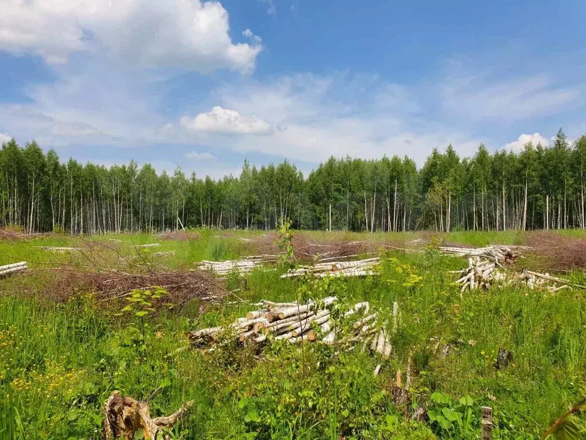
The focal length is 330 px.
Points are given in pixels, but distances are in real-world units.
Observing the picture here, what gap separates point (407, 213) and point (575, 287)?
150 feet

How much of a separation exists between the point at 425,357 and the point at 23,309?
22.9 feet

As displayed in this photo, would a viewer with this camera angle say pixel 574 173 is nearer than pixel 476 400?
No

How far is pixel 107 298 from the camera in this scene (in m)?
6.80

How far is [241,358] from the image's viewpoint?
485 cm

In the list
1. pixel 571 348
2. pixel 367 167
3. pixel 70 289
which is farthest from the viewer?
pixel 367 167

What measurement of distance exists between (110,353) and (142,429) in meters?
2.21

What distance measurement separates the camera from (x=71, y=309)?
6.36 metres

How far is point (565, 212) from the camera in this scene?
4138cm

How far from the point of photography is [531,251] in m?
12.9

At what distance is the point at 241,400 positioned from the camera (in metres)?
3.66

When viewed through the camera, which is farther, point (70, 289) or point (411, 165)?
point (411, 165)

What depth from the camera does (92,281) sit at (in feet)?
23.2

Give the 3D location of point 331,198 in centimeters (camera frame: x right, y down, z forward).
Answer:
(630, -350, 5397)

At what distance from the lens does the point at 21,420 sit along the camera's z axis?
3174 millimetres

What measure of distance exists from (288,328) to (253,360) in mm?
1005

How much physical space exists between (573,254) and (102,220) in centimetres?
6589

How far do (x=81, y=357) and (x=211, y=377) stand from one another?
2.14 meters

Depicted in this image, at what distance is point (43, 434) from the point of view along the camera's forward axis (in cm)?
309

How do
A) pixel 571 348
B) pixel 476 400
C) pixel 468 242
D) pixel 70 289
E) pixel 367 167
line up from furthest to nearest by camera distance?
pixel 367 167 > pixel 468 242 > pixel 70 289 > pixel 571 348 > pixel 476 400

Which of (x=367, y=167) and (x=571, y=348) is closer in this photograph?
(x=571, y=348)

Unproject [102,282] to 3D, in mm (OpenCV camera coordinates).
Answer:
(-4072, 1341, 7078)

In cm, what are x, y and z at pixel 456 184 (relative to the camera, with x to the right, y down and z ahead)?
(2201, -480, 4441)
